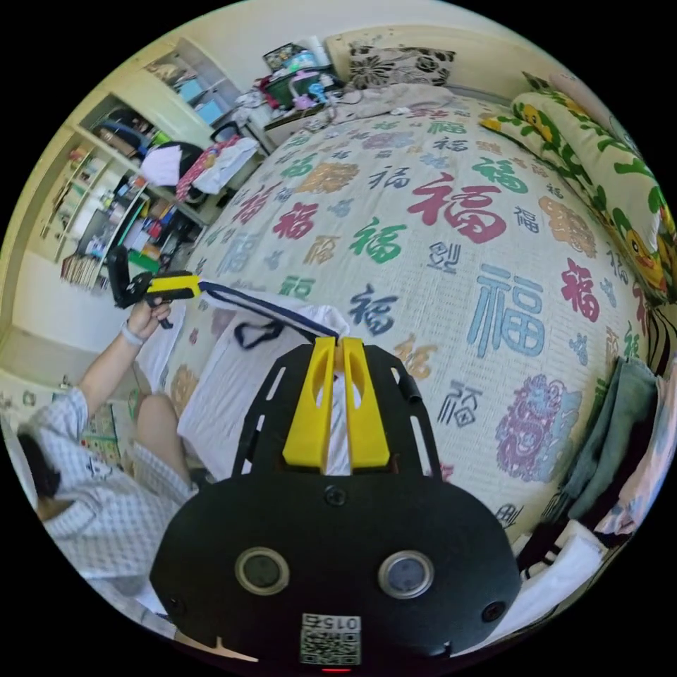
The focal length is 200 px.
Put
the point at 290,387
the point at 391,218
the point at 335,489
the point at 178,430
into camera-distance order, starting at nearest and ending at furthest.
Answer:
the point at 335,489 → the point at 290,387 → the point at 391,218 → the point at 178,430

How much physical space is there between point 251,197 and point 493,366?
877 mm

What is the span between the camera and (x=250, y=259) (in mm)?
457

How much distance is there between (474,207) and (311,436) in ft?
1.52

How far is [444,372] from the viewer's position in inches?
9.92

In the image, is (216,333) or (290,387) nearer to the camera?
(290,387)

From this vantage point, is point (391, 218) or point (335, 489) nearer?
point (335, 489)

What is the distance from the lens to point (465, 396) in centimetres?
23.4

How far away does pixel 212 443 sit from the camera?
1.230 feet

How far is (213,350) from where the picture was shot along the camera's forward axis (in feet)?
1.42

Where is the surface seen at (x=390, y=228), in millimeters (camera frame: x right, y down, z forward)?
(99, -217, 329)

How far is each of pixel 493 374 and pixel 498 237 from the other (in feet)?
0.81

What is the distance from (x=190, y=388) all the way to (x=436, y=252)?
653 millimetres

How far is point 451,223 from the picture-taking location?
0.29 metres

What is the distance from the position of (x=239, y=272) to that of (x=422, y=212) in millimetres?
452

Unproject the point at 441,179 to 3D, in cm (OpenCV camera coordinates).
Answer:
(23.4, -37.1, 31.8)

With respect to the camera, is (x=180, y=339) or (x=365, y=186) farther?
(x=180, y=339)

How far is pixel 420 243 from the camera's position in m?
0.30

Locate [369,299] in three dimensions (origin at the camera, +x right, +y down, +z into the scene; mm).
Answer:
(52, -72, 313)

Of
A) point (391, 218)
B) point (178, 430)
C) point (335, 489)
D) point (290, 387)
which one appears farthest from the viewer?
point (178, 430)

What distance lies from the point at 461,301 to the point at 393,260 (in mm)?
131

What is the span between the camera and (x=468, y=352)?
0.24 metres

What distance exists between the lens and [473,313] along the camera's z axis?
252 millimetres
